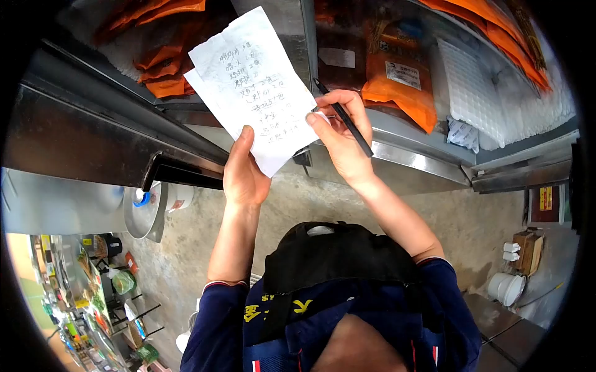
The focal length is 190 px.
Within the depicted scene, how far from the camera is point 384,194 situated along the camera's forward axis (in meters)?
0.247

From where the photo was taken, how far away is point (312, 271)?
228 mm

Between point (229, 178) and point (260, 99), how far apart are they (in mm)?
105

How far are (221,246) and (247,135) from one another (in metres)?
0.180

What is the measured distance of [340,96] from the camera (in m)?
0.203

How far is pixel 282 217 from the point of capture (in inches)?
55.37

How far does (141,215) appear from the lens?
1.089 meters

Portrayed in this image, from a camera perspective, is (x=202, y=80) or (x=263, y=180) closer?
(x=202, y=80)

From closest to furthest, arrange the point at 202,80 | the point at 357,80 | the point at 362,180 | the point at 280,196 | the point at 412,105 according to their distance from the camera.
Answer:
the point at 202,80 → the point at 362,180 → the point at 412,105 → the point at 357,80 → the point at 280,196

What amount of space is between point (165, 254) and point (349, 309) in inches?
81.03

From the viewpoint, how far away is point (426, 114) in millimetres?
362

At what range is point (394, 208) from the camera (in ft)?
0.822

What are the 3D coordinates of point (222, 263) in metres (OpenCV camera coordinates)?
(-0.116, 0.126, 0.282)

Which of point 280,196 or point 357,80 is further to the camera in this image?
point 280,196

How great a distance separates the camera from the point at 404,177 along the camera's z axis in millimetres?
1247

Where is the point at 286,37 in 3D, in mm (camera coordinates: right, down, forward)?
(-9, -198, 196)

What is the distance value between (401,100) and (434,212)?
1313 millimetres

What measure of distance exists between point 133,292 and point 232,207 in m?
2.788

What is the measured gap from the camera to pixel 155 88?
0.441 meters

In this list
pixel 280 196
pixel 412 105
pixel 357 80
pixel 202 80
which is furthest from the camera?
pixel 280 196

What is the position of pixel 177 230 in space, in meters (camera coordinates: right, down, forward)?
(-1.078, 0.408, 1.515)

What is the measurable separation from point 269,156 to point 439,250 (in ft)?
1.054

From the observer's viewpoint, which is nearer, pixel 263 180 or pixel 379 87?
pixel 263 180
